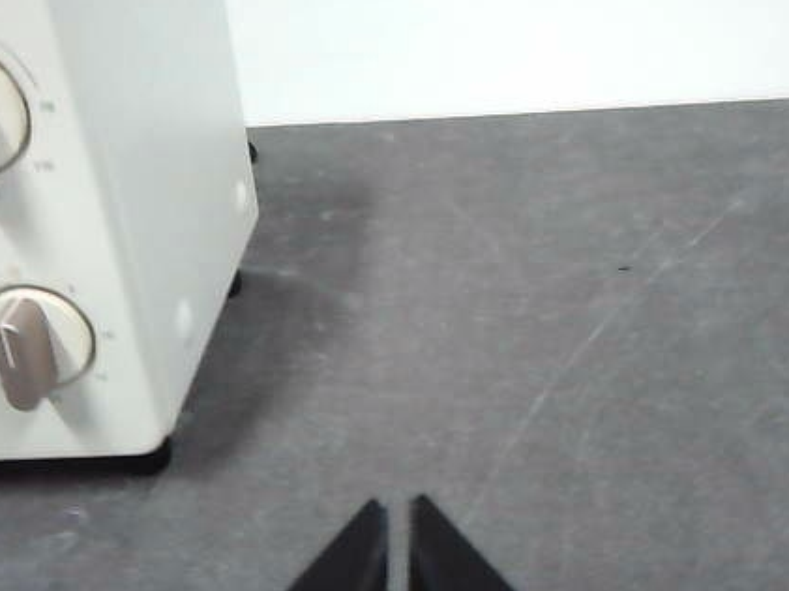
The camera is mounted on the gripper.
Q1. depth from camera for the oven at (x=23, y=175)
Use millimetres.
A1. 248

Q2. What two moves in the plane perpendicular to the gripper's axis would put the TCP in line with the oven at (x=23, y=175)? Use millimetres. Use signs: + is left and up.
A2. 109, 22

